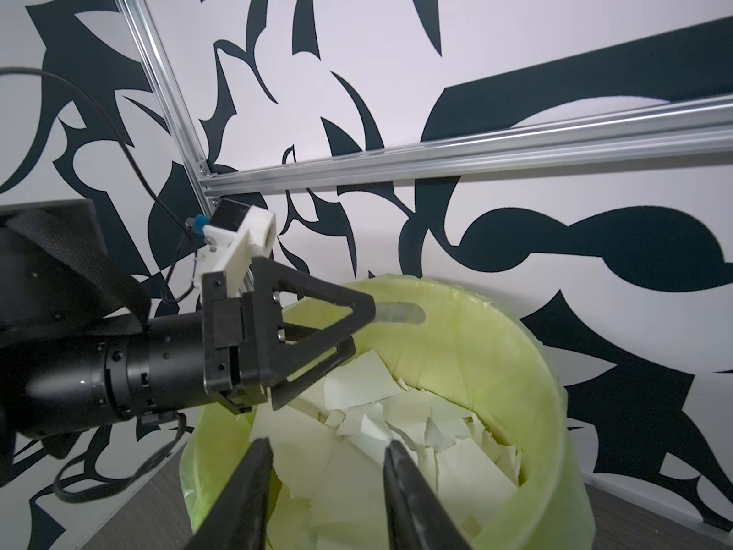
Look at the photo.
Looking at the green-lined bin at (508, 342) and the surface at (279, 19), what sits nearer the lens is the green-lined bin at (508, 342).
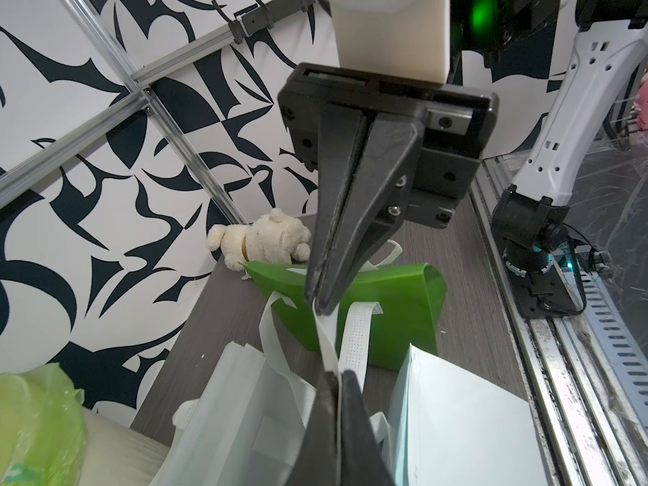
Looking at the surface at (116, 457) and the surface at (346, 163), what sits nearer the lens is the surface at (346, 163).
